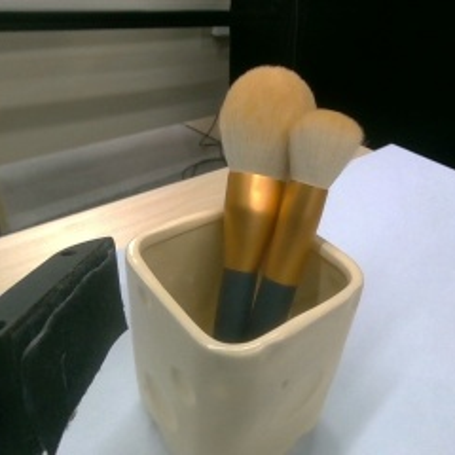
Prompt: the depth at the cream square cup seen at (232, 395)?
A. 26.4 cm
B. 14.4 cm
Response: B.

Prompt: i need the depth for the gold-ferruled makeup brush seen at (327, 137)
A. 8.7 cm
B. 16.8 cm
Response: B.

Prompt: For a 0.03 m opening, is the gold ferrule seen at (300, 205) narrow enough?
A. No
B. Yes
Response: B.

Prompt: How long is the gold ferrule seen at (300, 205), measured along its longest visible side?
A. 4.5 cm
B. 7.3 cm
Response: A.

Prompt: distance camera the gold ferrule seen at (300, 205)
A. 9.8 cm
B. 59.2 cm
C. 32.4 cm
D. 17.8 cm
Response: D.

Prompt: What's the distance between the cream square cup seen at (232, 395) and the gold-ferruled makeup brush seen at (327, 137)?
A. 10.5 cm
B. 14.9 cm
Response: A.

